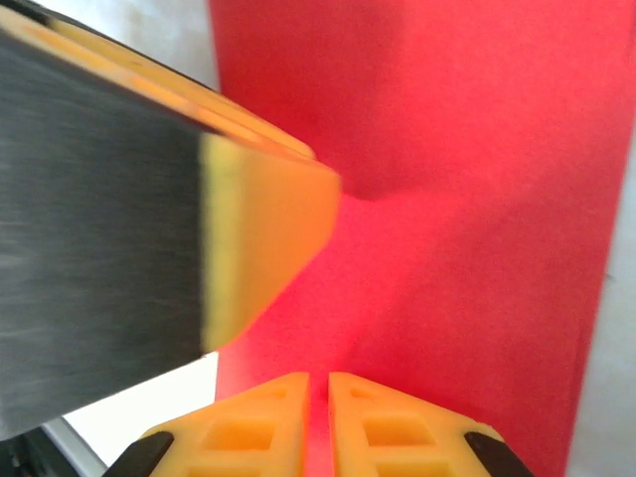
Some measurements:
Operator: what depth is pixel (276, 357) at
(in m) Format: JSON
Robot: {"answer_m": 0.120}
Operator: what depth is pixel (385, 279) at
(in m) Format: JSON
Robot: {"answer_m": 0.095}
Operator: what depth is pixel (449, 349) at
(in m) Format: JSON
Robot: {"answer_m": 0.088}
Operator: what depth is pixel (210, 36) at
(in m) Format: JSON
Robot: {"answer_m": 0.115}
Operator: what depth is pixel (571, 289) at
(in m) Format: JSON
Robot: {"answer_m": 0.072}
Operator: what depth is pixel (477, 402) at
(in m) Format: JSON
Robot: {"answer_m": 0.087}
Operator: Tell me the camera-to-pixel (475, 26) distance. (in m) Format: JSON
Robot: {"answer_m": 0.073}
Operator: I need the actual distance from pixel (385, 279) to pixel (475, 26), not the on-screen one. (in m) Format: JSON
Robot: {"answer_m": 0.056}
